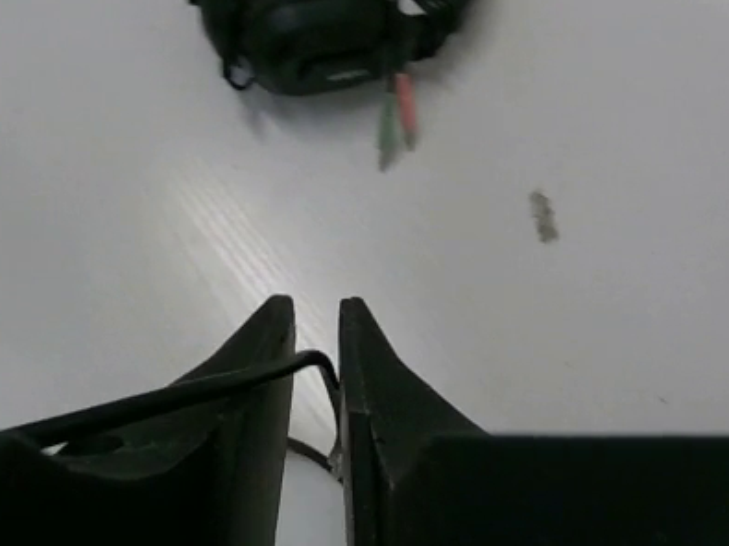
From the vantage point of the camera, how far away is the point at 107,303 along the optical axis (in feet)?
1.326

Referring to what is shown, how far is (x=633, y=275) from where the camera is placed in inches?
15.74

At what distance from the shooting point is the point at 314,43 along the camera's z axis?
381mm

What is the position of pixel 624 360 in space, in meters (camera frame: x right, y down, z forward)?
(0.136, 0.045, 0.387)

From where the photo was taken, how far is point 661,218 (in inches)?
16.10

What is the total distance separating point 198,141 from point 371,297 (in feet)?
0.471

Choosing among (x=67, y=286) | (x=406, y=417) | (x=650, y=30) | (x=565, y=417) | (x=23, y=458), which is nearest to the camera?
(x=23, y=458)

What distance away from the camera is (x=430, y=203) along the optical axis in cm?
41.6

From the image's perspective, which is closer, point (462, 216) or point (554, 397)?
point (554, 397)

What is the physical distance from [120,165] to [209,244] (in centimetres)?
7.8

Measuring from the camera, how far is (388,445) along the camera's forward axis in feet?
0.248

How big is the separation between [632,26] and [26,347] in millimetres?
408

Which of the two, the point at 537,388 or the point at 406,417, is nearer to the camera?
the point at 406,417

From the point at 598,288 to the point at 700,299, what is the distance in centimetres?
5.4

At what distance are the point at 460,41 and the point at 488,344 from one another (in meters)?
0.191

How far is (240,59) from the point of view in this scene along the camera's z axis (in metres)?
0.403

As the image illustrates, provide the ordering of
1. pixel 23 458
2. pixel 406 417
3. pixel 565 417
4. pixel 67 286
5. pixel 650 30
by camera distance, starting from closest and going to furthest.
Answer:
1. pixel 23 458
2. pixel 406 417
3. pixel 565 417
4. pixel 67 286
5. pixel 650 30

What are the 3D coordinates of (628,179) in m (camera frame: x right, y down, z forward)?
(0.151, -0.054, 0.416)

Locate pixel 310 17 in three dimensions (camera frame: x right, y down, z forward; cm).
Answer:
(-2.8, -13.6, 37.5)

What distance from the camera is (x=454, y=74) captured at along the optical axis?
0.440 m

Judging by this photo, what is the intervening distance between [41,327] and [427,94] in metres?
0.261

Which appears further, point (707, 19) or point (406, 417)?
point (707, 19)

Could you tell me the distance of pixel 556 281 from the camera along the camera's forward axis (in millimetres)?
400
